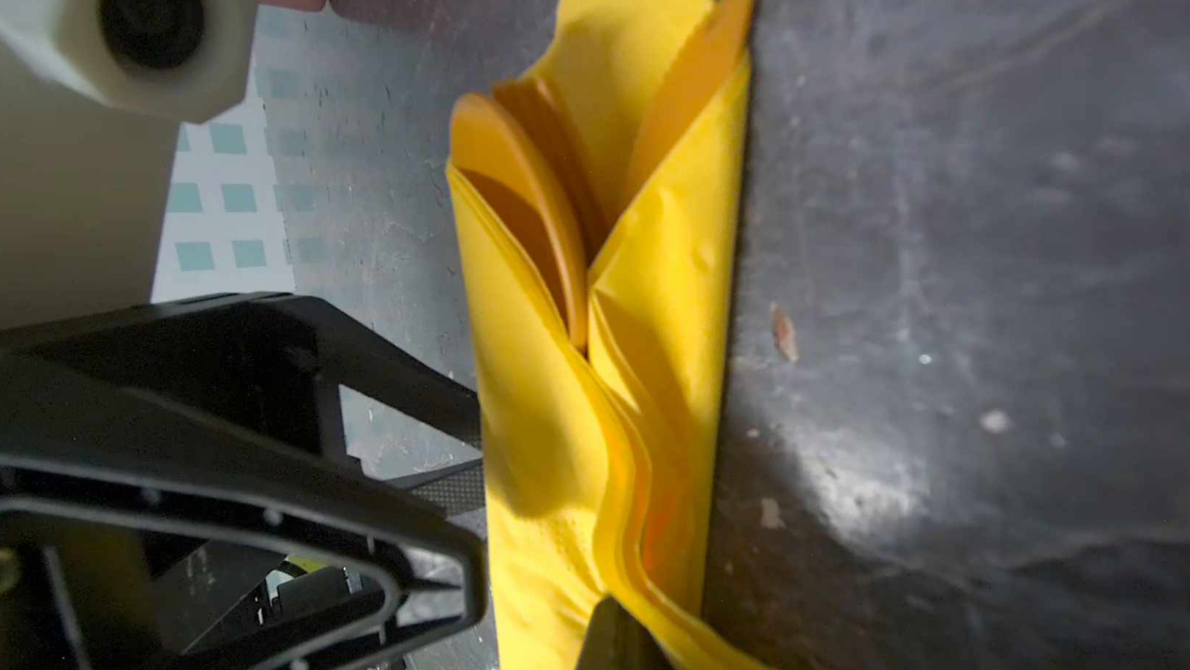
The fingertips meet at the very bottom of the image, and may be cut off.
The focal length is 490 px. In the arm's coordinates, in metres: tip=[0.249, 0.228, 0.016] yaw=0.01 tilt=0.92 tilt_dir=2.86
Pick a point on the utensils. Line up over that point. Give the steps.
Utensils: pixel (531, 184)
Going straight down, the gripper lands at: (652, 615)
Offset right in the image ~ -0.012 m
Offset up in the image ~ 0.078 m
Image right, in the arm's axes = (cos(yaw), sin(yaw)) = (cos(0.01), sin(0.01)) = (1.000, 0.010)
Image up, in the arm's axes = (-sin(yaw), cos(yaw)) = (-0.010, 1.000)
Move = offset right * image right + offset up * image up = -0.012 * (1.000, 0.010) + 0.078 * (-0.010, 1.000) = (-0.013, 0.078) m
New position = tip + move = (0.249, 0.228) + (-0.013, 0.078) = (0.236, 0.306) m
Length of the move = sqrt((-0.013)**2 + 0.078**2) = 0.079 m
Lined up before the move (within 0.02 m)? 0.079 >= 0.02, so no
